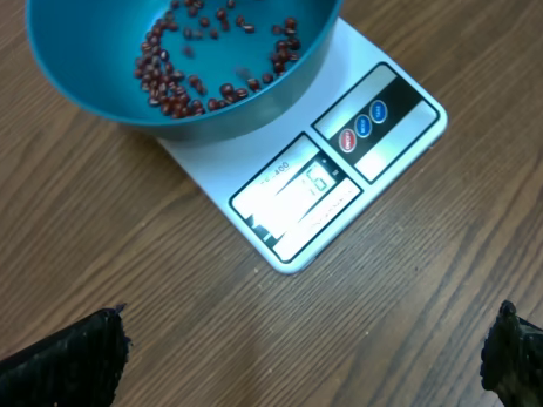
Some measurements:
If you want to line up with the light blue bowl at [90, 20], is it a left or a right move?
left
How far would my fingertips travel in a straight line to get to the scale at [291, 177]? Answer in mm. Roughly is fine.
157 mm
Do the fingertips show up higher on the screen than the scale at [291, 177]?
no
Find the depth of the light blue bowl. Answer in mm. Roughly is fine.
229 mm
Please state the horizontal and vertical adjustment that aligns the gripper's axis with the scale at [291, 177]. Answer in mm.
left 13 mm, then down 24 mm
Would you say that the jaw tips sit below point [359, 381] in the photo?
no
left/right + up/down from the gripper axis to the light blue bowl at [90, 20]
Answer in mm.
left 134 mm, then up 68 mm
